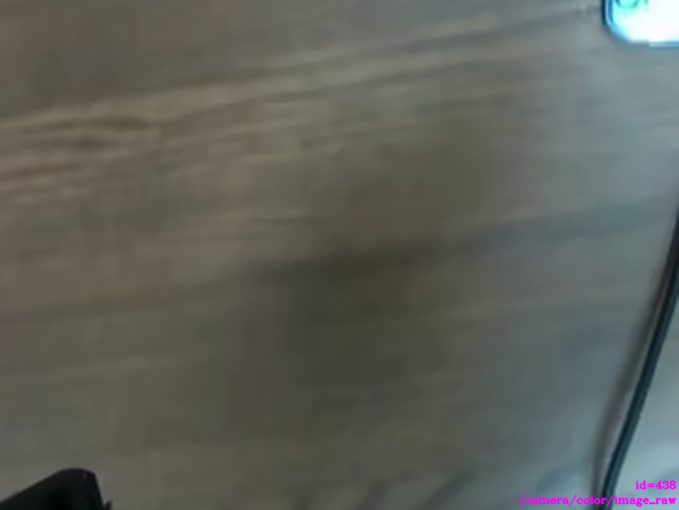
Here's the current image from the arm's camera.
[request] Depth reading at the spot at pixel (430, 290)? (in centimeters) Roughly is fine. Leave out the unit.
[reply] 29
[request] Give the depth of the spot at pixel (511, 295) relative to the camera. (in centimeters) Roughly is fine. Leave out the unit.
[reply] 29
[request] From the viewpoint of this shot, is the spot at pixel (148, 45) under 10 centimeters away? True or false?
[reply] False
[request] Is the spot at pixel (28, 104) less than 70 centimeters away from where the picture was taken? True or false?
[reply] True
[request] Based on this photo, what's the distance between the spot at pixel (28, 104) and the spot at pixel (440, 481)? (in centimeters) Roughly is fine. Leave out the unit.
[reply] 21
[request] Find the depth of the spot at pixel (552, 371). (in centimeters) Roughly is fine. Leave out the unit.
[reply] 29
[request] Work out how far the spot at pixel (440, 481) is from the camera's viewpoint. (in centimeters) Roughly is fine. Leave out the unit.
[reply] 31
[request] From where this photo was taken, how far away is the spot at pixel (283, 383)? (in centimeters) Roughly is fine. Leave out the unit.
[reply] 31
